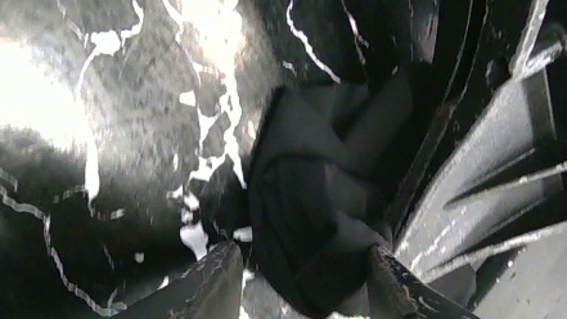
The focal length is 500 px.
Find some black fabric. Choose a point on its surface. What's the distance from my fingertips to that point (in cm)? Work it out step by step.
Where the fingertips would meet: at (306, 260), depth ≈ 14.9 cm
Black fabric: at (318, 183), depth ≈ 15.7 cm
Ahead = object depth - fingertip depth = 15.7 - 14.9 = 0.8 cm
Right of the fingertips ≈ 0.4 cm
Down from the fingertips ≈ -2.3 cm
Distance = √(ahead² + right² + down²) = √(0.8² + 0.4² + (-2.3)²) = 2.5 cm
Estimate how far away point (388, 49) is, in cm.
18.8
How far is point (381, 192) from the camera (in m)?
0.17
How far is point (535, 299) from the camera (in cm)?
30.0
